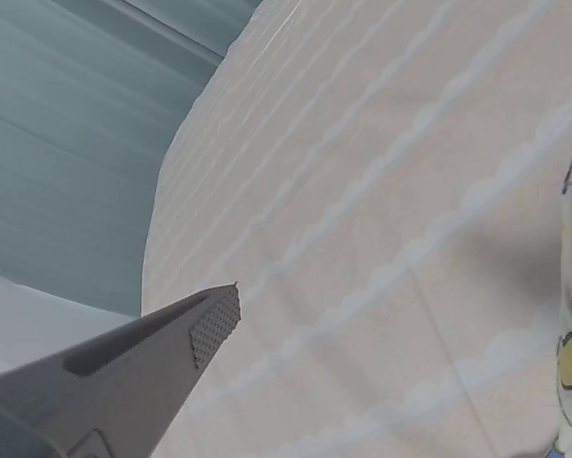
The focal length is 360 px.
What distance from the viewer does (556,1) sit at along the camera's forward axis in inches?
5.48

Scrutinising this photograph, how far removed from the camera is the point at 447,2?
226mm

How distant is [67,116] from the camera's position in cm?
126.7

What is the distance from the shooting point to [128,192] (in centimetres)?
157.7

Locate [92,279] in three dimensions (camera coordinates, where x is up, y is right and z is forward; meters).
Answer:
(-0.310, -1.048, 1.976)

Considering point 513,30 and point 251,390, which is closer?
point 513,30

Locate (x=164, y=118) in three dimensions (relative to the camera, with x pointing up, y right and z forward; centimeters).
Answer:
(38.5, -47.1, 132.4)

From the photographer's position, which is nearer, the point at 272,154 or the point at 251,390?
the point at 251,390

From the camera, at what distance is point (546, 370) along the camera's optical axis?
13.0 centimetres

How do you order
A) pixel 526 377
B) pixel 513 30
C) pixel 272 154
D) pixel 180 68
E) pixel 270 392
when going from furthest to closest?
pixel 180 68 → pixel 272 154 → pixel 270 392 → pixel 513 30 → pixel 526 377

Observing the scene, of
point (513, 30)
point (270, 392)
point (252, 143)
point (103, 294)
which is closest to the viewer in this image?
point (513, 30)

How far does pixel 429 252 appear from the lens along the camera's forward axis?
201 mm

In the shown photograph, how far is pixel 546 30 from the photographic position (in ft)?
0.48

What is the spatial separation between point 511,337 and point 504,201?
0.223 feet

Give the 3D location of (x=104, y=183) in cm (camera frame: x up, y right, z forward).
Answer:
(15.2, -77.7, 152.4)

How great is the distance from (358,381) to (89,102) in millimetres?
1367

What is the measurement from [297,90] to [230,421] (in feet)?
1.22

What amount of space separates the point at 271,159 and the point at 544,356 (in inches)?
14.02

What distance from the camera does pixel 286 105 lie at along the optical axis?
1.461 ft

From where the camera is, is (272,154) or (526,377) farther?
(272,154)

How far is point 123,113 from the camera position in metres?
1.29

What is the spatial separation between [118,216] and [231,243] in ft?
4.61

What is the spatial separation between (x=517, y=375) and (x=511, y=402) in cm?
1.3
